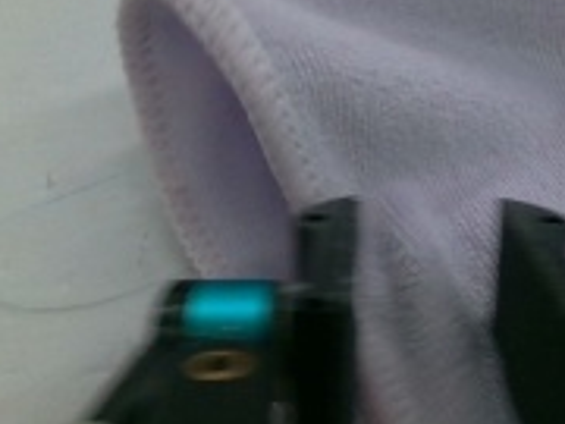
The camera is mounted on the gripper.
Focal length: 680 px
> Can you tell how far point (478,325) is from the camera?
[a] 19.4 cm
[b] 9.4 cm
b
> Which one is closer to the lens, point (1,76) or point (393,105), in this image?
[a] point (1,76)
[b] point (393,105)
b
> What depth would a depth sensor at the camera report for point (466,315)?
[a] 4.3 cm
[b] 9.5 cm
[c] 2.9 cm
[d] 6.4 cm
b
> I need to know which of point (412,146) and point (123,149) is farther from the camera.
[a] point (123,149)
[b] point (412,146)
a
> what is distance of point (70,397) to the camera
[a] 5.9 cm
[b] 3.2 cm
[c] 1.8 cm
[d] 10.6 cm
d
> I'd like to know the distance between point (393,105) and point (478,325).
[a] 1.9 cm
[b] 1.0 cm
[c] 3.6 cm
c
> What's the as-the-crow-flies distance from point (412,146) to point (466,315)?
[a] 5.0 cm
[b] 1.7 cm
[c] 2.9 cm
c
